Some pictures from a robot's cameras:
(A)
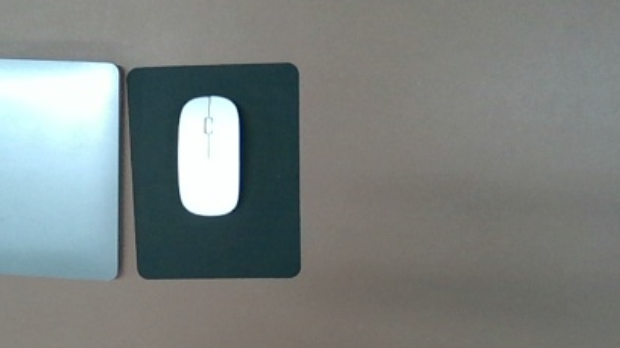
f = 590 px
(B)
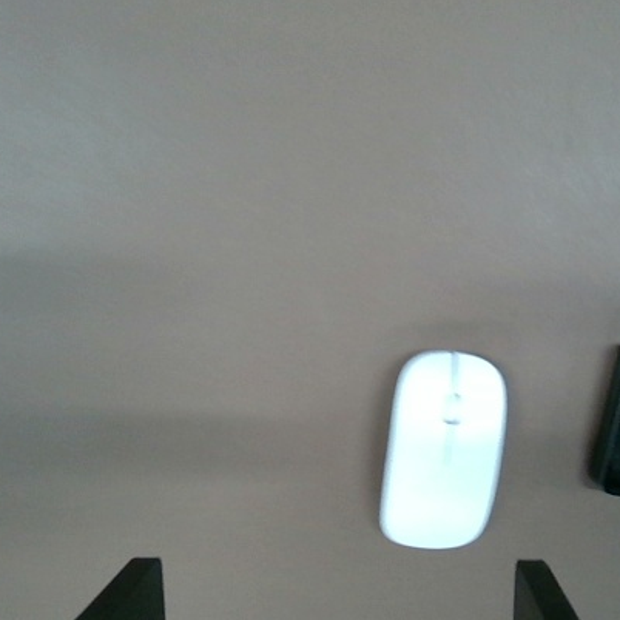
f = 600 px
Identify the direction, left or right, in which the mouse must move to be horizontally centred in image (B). Left.
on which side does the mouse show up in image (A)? Left.
